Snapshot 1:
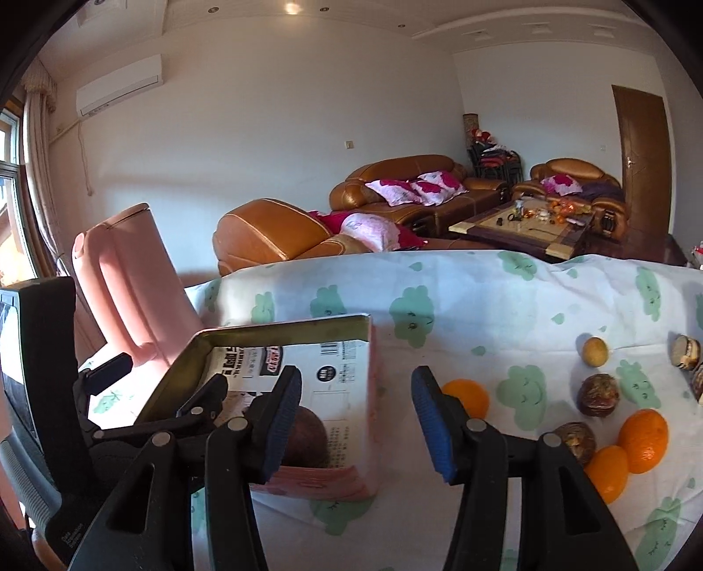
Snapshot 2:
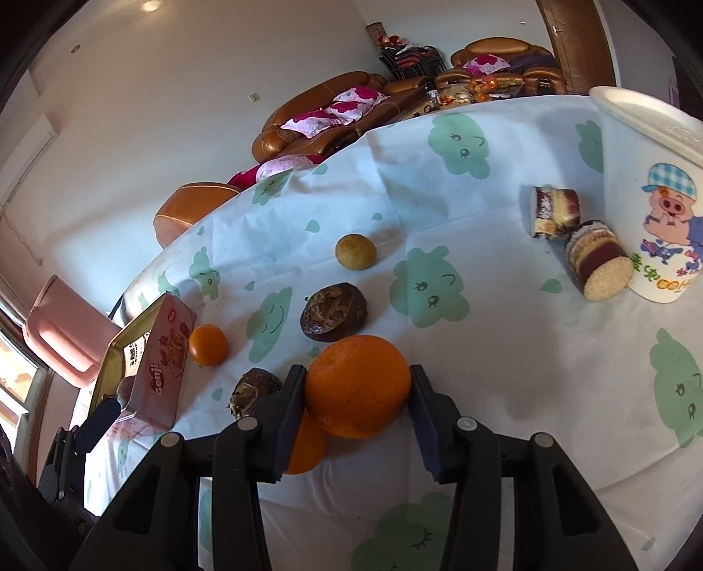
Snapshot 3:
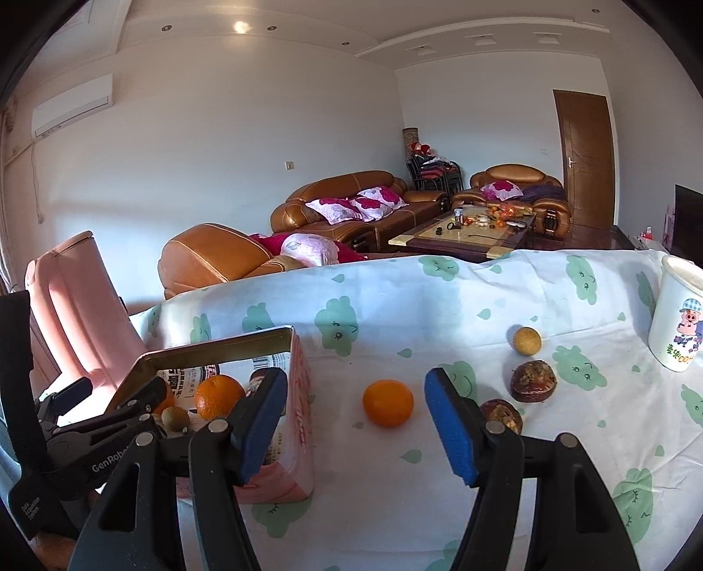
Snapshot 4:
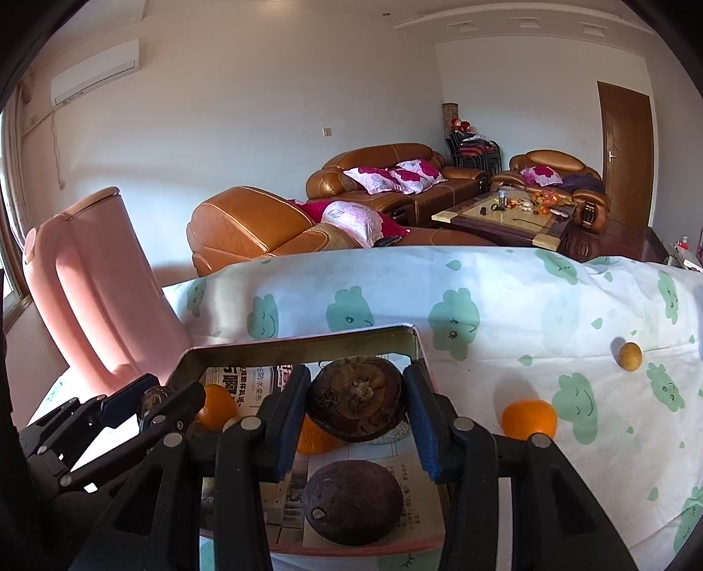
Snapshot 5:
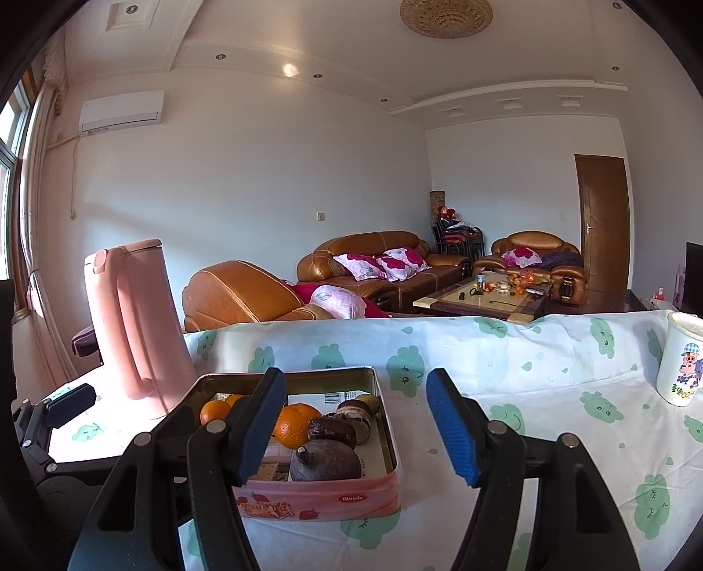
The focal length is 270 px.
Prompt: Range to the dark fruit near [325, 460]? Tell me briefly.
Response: 0.16m from the camera.

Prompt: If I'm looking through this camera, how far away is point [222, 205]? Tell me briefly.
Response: Roughly 2.14m.

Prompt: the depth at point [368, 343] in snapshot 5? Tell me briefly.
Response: Looks like 0.33m.

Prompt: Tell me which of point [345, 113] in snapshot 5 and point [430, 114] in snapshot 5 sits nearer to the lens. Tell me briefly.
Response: Point [345, 113] in snapshot 5 is the nearer one.

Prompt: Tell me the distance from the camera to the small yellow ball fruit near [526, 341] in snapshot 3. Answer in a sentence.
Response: The small yellow ball fruit near [526, 341] in snapshot 3 sits about 0.21m away.

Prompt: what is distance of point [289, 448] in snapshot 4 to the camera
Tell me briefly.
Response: 0.07m from the camera.

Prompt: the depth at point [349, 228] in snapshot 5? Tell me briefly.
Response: I'd estimate 3.22m.

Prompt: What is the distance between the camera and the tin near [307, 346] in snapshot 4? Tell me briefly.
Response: Estimated at 0.21m.

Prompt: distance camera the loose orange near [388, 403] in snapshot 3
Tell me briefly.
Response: It's about 0.18m away.

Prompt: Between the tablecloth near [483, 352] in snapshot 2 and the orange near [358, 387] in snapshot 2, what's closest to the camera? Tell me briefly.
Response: Looks like the orange.

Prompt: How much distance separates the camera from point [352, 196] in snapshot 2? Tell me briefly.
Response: Looks like 0.20m.

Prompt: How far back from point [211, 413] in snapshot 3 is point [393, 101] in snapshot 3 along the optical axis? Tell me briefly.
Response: Point [393, 101] in snapshot 3 is farther by 3.41m.

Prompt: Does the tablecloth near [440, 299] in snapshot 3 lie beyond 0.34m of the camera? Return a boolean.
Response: False

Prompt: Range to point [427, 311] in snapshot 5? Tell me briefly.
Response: Roughly 1.69m from the viewpoint.

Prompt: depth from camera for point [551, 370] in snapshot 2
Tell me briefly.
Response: I'd say 0.10m.

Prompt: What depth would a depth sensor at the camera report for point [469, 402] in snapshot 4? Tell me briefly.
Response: Close to 0.18m.

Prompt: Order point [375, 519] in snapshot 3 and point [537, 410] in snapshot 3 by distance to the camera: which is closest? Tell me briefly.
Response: That's point [375, 519] in snapshot 3.

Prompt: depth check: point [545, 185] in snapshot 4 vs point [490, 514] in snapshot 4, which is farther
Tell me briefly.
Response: point [545, 185] in snapshot 4

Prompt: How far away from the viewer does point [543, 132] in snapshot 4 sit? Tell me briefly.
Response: Looks like 2.59m.

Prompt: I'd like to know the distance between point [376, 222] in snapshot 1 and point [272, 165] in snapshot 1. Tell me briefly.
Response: Just about 1.46m.

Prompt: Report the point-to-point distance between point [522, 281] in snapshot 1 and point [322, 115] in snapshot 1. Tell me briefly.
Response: Somewhere around 2.82m.

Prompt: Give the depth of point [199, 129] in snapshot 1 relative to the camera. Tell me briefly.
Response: 1.67m, roughly.

